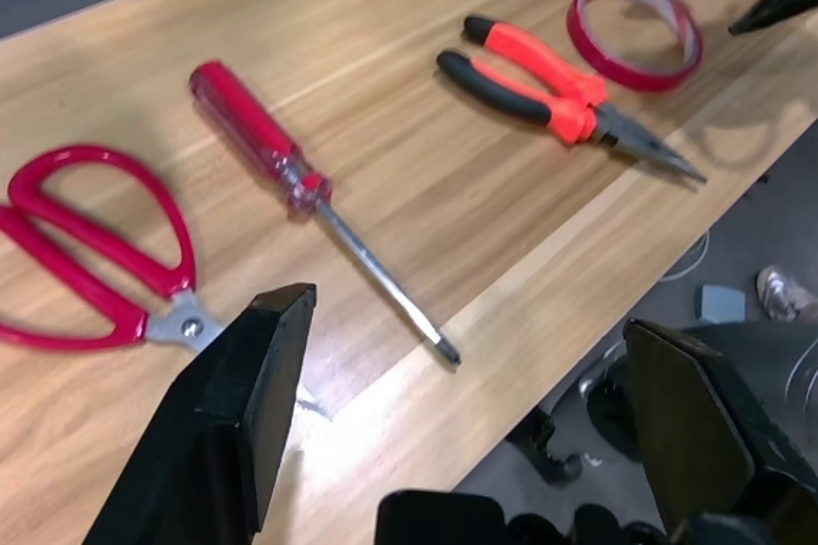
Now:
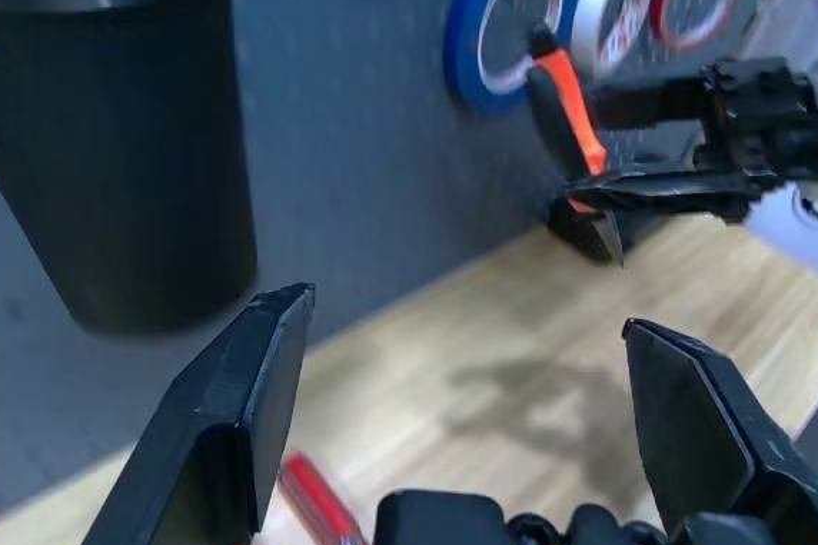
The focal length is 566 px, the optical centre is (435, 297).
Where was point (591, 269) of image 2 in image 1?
out of view
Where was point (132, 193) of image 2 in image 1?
out of view
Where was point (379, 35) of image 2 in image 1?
out of view
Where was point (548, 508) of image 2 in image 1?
[536, 150]
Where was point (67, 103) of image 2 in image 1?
out of view
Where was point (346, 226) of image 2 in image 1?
out of view
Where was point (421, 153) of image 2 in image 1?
out of view
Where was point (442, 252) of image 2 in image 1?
out of view
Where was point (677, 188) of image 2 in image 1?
out of view
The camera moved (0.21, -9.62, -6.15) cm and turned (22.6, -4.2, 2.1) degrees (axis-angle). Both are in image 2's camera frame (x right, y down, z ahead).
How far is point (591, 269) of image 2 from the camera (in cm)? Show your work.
In image 1: out of view, so can't triangulate
Depth by eye ≈ 54.6 cm
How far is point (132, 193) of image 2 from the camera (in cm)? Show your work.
In image 1: out of view, so can't triangulate
Depth by eye ≈ 14.7 cm
